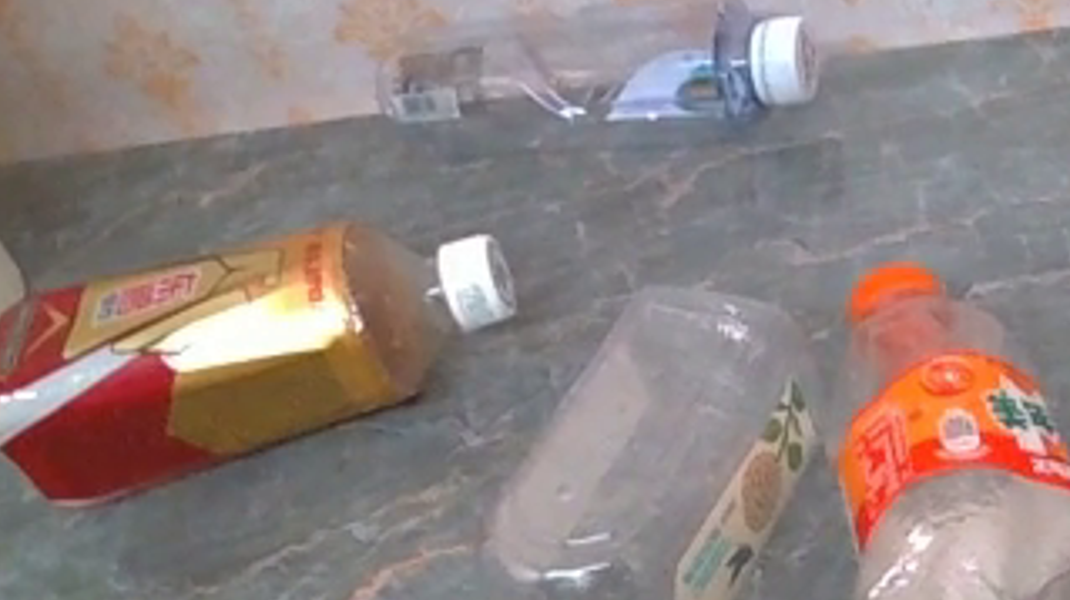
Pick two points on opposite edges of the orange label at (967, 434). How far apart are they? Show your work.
Actual size ≈ 5.2 cm
Edges: (841, 463), (1047, 416)
Size in pixels = √((1047 - 841)² + (463 - 416)²) = 211 px
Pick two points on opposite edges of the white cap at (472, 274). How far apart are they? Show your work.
Actual size ≈ 2.9 cm
Edges: (461, 239), (489, 322)
Size in pixels = √((489 - 461)² + (322 - 239)²) = 88 px
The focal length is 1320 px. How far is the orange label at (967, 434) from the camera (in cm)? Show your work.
Distance = focal length · actual size / size in pixels = 1320 · 5.2 / 211 = 32.5 cm
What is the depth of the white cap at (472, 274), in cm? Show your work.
Distance = focal length · actual size / size in pixels = 1320 · 2.9 / 88 = 43.5 cm
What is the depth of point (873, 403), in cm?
33.7
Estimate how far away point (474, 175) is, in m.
0.56
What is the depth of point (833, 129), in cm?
51.2
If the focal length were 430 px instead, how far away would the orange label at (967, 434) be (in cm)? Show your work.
Distance = focal length · actual size / size in pixels = 430 · 5.2 / 211 = 10.6 cm
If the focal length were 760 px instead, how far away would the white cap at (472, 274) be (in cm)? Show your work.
Distance = focal length · actual size / size in pixels = 760 · 2.9 / 88 = 25.0 cm
